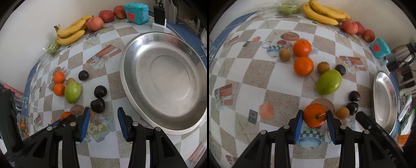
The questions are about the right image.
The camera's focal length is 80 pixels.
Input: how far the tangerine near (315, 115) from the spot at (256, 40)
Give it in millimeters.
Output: 240
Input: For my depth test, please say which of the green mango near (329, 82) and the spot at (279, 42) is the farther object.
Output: spot at (279, 42)
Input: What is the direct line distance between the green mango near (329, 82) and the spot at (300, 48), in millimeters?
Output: 85
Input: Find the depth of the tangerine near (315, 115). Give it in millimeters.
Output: 108
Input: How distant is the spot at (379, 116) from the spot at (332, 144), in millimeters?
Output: 189
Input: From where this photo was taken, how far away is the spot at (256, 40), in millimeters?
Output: 144
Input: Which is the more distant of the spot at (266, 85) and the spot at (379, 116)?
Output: spot at (379, 116)
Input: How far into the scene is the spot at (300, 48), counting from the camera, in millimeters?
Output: 137
